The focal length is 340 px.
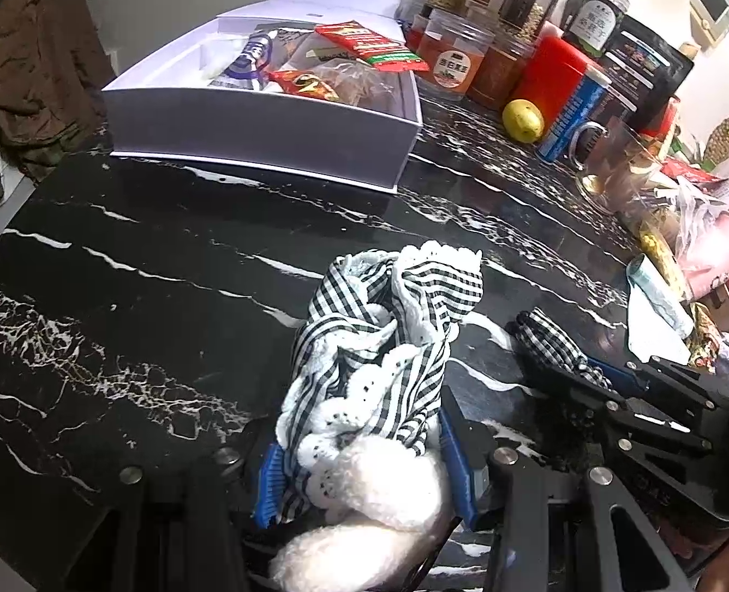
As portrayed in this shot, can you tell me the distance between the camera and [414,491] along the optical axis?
6.4 centimetres

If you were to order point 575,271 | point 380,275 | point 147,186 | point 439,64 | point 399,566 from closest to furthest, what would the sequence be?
point 399,566 → point 380,275 → point 147,186 → point 575,271 → point 439,64

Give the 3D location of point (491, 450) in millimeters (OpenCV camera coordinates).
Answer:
(34, 41, 79)

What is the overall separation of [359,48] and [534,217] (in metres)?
0.221

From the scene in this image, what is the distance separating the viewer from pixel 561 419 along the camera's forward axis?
168 mm

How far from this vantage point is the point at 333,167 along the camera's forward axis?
0.696ft

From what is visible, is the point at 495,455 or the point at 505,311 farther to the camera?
the point at 505,311

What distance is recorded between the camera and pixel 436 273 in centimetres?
11.1

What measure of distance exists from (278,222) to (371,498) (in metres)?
0.163

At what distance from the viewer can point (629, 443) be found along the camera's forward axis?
10.1cm

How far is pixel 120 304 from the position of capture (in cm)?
13.6

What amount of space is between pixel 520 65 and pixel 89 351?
0.529 meters

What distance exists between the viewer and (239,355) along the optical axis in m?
0.143

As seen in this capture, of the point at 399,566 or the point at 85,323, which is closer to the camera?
the point at 399,566

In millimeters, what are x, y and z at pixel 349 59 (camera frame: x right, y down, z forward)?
(-13, -217, 252)

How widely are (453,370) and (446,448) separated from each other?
8.7cm

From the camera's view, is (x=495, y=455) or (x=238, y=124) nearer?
(x=495, y=455)

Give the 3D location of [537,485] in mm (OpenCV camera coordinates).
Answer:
(40, 44, 61)

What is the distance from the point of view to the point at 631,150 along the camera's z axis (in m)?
0.278

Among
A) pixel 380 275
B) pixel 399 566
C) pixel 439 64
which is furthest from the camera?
pixel 439 64

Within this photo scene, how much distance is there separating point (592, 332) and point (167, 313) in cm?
28.3

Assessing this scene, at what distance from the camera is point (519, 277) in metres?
0.221

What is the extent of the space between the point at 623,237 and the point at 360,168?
353 mm
